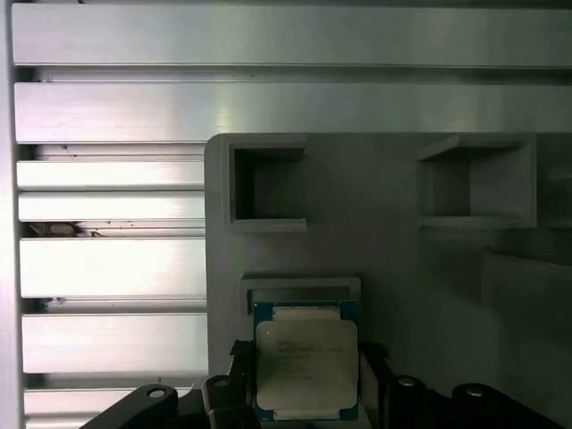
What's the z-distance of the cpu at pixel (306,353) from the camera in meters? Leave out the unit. 0.142
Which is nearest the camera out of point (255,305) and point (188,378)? point (255,305)
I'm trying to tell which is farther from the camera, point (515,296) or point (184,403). point (515,296)
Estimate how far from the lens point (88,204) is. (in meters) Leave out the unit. 0.182
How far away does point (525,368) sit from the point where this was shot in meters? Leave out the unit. 0.184
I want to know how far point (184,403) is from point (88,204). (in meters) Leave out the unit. 0.124
